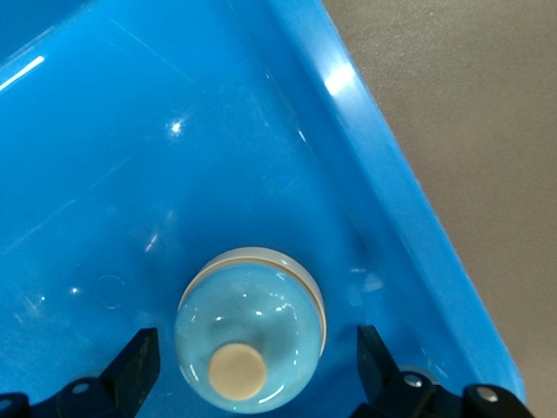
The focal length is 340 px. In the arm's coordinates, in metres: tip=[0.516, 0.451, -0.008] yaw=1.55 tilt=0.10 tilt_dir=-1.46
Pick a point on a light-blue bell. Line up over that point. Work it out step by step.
Light-blue bell: at (251, 339)
Going straight down, the gripper lands at: (258, 333)
Gap right in the picture ~ 0.006 m, after correcting for the viewing angle (in raw pixels, the point is left of the landing spot)
Gap up in the picture ~ 0.024 m
Picture right, in the arm's axes = (cos(yaw), sin(yaw)) = (cos(1.55), sin(1.55)) = (0.021, 1.000)
Picture up, in the arm's axes = (-sin(yaw), cos(yaw)) = (-1.000, 0.021)
Move = gap right * picture right + gap up * picture up = 0.006 * (0.021, 1.000) + 0.024 * (-1.000, 0.021) = (-0.024, 0.007) m
Target = tip + move = (0.516, 0.451) + (-0.024, 0.007) = (0.492, 0.458) m
Distance to move = sqrt((-0.024)**2 + 0.007**2) = 0.025 m
Lined up before moving (within 0.02 m)? 0.025 >= 0.02, so no
